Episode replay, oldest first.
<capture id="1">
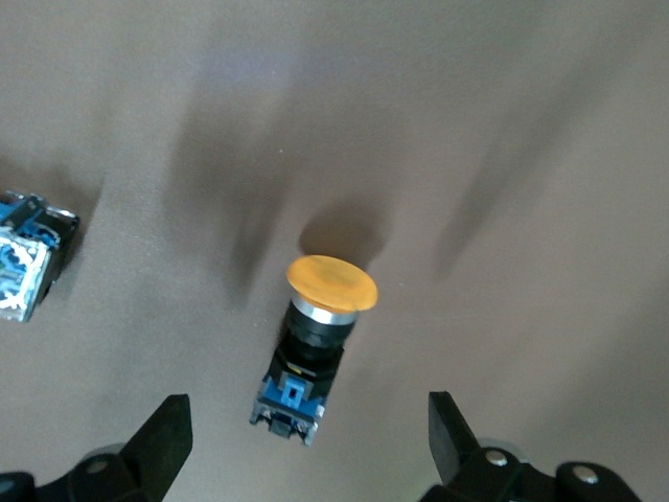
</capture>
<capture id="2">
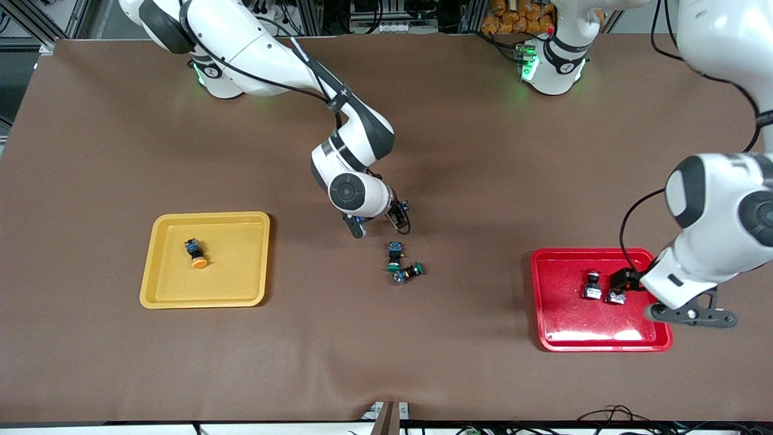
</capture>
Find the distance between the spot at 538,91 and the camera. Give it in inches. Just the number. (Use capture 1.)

6

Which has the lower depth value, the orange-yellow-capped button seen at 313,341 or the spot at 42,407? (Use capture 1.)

orange-yellow-capped button seen at 313,341

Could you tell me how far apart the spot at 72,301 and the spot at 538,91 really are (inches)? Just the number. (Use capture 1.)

8

